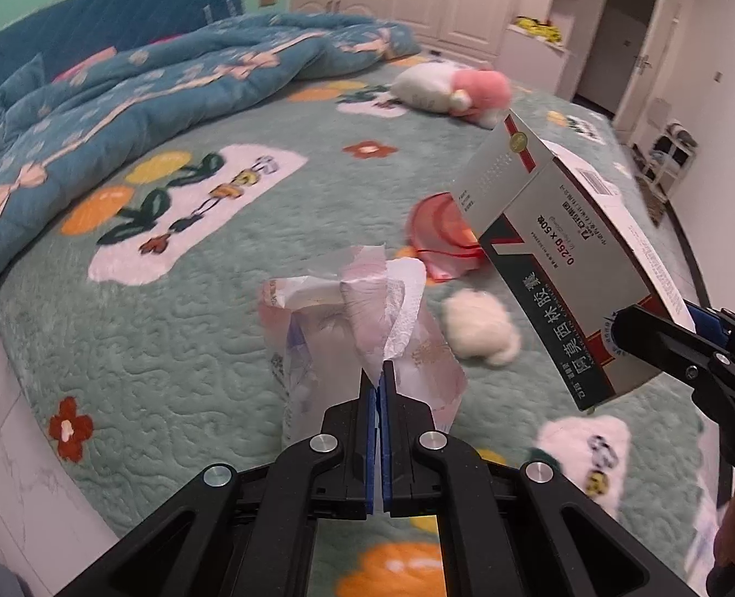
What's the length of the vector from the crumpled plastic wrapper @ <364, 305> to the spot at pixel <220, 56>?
Roughly 954 mm.

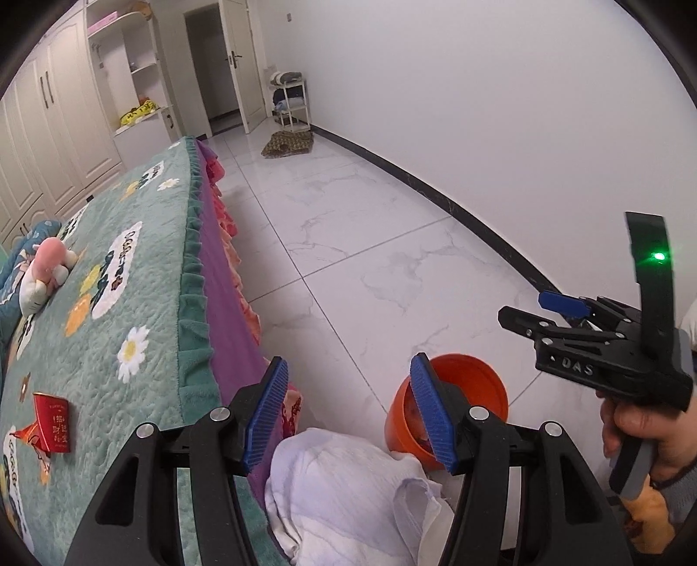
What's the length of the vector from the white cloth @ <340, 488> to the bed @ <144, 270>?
Roughly 411 mm.

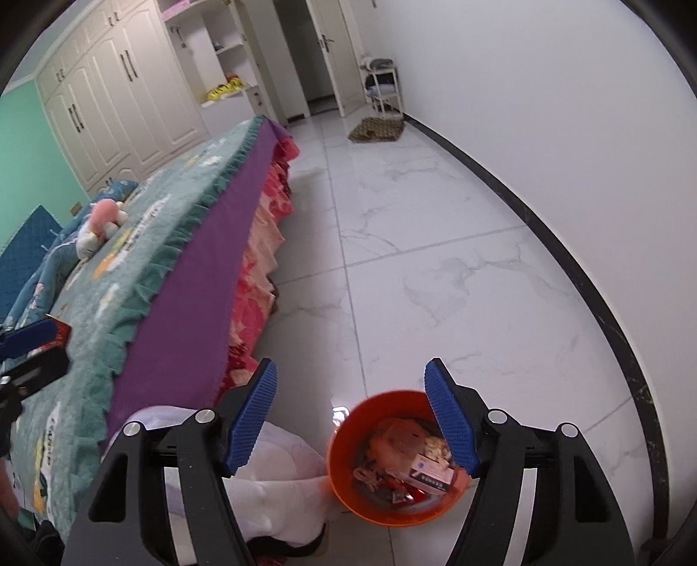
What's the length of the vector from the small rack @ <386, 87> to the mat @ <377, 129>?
Roughly 533 mm.

